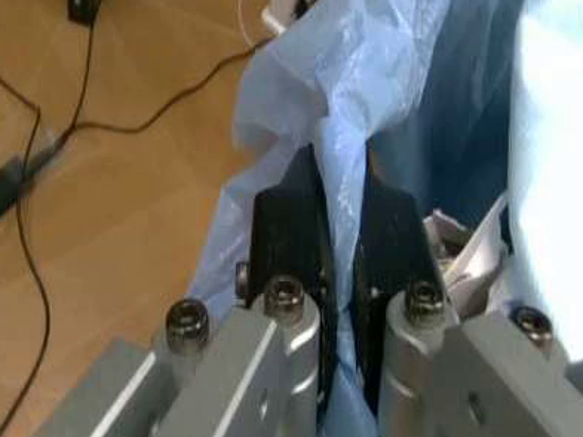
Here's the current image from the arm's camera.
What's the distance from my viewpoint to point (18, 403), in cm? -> 82
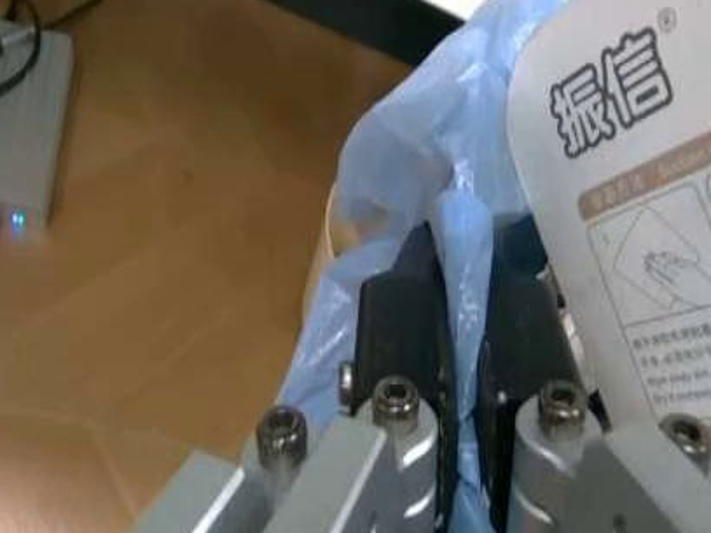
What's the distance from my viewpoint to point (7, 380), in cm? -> 84
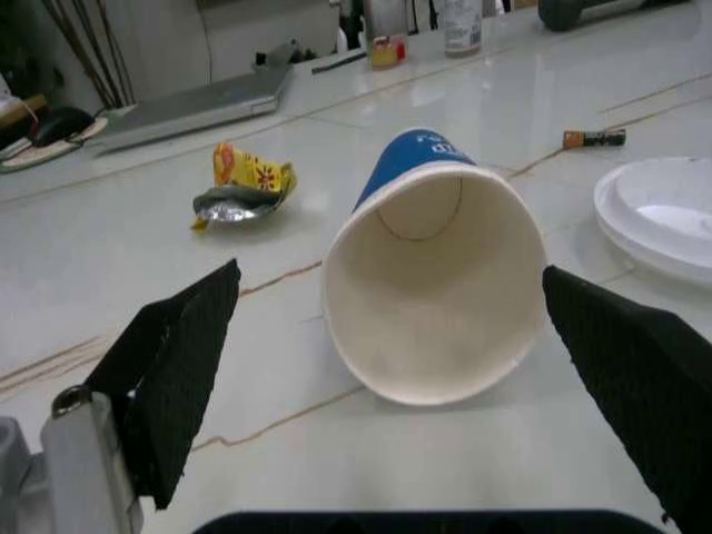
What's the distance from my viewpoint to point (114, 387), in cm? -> 7
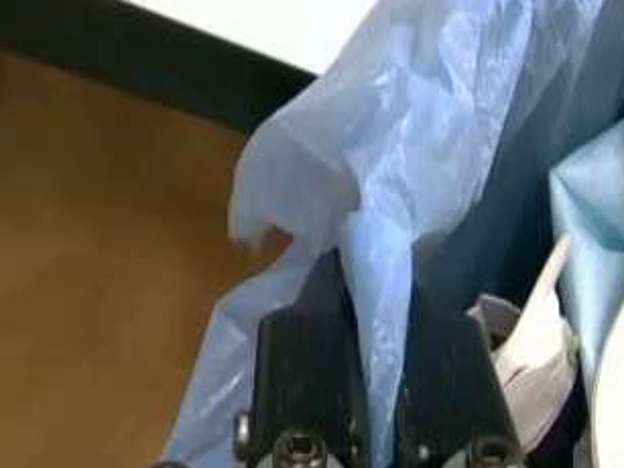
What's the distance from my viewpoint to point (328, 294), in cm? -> 12
